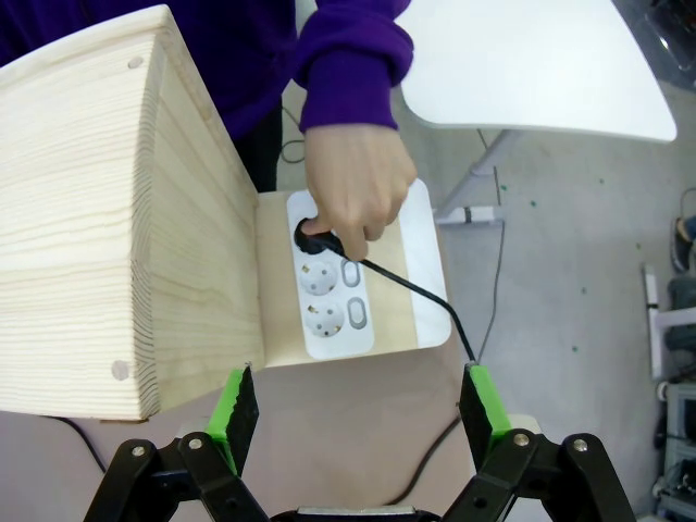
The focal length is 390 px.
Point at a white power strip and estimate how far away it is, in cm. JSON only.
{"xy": [332, 290], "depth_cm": 39.2}
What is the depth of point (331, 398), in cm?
45.9
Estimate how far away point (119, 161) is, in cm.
14.4
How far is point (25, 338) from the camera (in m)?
0.13
